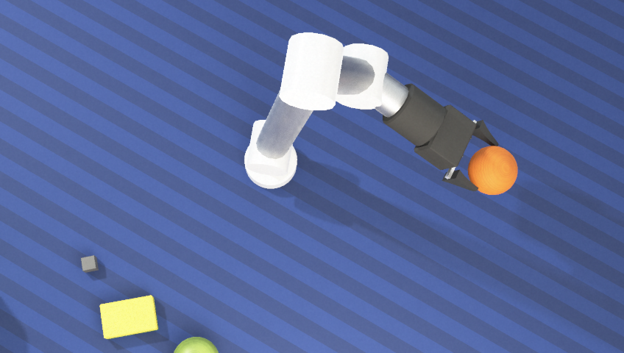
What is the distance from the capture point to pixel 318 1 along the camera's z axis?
1.68 meters

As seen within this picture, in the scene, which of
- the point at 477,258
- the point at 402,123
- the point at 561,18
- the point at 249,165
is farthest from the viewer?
the point at 561,18

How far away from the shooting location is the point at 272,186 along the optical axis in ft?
5.14

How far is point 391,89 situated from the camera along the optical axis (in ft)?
4.32

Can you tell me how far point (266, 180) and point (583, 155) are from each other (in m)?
0.59

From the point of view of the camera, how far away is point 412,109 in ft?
4.33

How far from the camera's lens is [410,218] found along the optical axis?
1582mm

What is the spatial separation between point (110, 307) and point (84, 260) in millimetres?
95

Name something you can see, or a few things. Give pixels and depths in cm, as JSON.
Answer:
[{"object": "sponge", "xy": [129, 317], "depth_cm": 149.3}]

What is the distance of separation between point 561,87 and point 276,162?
58.4cm

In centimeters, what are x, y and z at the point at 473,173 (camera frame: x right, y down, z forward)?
(25.6, -0.4, 138.7)

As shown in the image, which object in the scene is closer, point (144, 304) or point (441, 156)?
point (441, 156)

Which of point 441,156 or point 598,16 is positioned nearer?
point 441,156

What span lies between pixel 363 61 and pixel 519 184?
0.48 meters

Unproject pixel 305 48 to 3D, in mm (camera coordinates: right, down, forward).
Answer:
(-8, -160, 1094)

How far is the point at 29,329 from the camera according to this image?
150.8cm

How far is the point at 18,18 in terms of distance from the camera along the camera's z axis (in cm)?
164.8

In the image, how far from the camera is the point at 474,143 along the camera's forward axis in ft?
5.32
